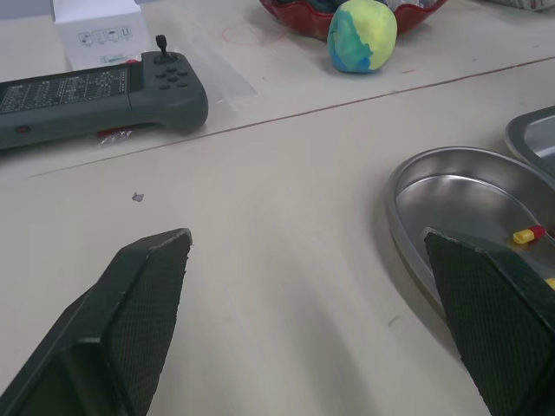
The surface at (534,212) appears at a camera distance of 22 cm.
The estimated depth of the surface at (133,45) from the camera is 35 cm.
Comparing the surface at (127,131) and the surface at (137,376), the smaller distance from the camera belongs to the surface at (137,376).
